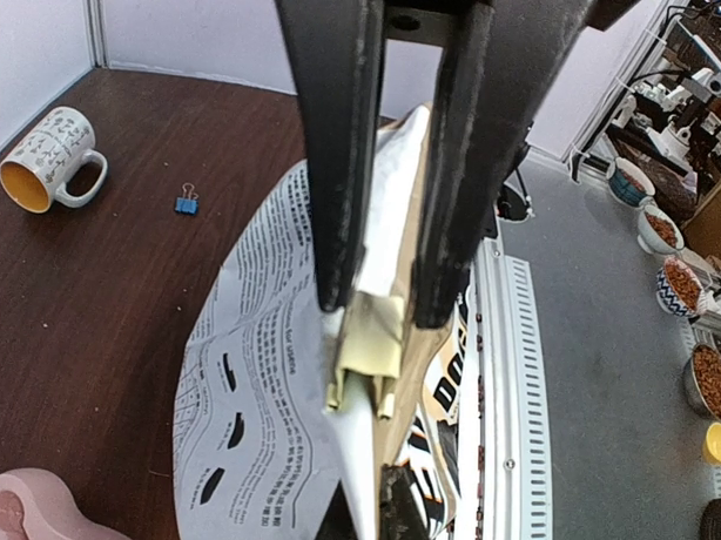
**Question:** the depth at the spot at pixel <58, 126>? Roughly is fine. Reply in plain English.
**Answer:** Roughly 369 mm from the viewpoint.

**Question:** What's the depth to the spot at pixel <191, 304>? Roughly is fine. Reply in plain English.
**Answer:** Depth: 373 mm.

**Question:** Can you tell how far the spot at pixel <29, 296> is from the camera? Roughly is fine. Reply in plain English.
**Answer:** I'd estimate 325 mm.

**Question:** Say how far the spot at pixel <191, 304> is from the spot at pixel <29, 296>. Roughly is fine. Reply in plain English.
**Answer:** I get 195 mm.

